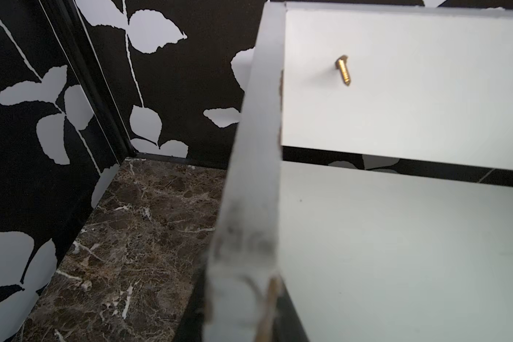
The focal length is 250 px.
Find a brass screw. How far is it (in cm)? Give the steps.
Location: (341, 63)
Endpoints: (341, 56), (344, 82)
Apparent size = √((344 - 341)² + (82 - 56)²) = 26 px
Physical size ≈ 1.3 cm
Depth = focal length · physical size / apparent size = 250 · 1.3 / 26 = 12.5 cm
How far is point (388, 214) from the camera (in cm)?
16.5
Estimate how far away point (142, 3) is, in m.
0.358
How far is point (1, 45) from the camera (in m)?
0.314
